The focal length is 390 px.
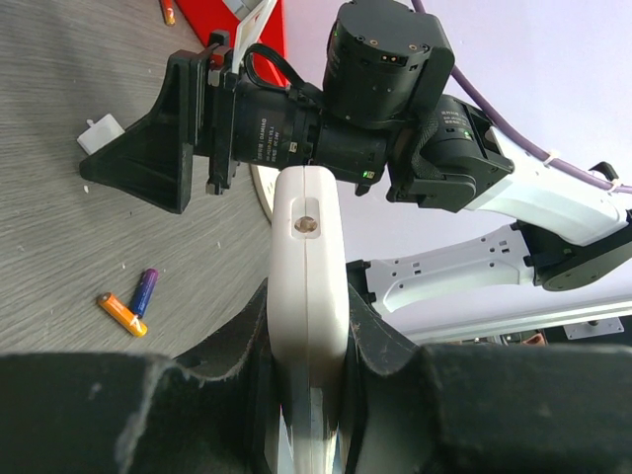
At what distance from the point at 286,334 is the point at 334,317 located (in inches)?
0.42

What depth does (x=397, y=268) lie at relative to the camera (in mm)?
494

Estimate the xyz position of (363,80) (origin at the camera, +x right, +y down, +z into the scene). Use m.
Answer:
(0.026, -0.089, 0.216)

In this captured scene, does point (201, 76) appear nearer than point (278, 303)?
No

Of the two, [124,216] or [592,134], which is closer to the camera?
[124,216]

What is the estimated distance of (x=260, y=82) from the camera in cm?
26.6

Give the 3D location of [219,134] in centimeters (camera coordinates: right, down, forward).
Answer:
(-6.3, -6.7, 25.0)

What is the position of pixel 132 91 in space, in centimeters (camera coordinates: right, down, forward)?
(-16.8, -13.5, 35.1)

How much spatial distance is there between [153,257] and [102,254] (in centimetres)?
5.7

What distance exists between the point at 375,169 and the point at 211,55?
128 millimetres

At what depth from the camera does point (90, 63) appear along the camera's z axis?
305 mm

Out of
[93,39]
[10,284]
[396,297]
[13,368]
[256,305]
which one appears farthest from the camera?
[396,297]

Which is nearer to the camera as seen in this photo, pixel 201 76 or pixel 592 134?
pixel 201 76

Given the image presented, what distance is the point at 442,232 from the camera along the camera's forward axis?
0.81m

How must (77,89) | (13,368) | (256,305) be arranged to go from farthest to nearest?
(77,89) → (256,305) → (13,368)

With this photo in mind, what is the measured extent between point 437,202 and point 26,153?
273mm

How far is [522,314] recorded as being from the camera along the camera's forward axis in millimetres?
816

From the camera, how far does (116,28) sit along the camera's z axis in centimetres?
34.7

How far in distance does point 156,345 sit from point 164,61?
300mm

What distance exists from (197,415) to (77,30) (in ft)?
1.18

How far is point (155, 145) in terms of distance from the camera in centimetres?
24.9

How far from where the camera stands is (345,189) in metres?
0.81

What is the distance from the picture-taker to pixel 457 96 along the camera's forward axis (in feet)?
2.38
